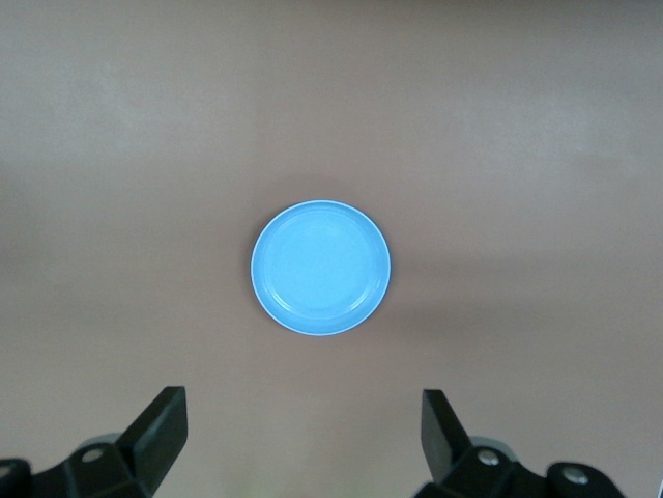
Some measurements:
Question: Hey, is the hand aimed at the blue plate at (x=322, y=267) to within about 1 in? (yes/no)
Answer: Yes

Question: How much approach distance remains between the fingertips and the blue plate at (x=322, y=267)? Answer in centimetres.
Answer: ~42.4 cm

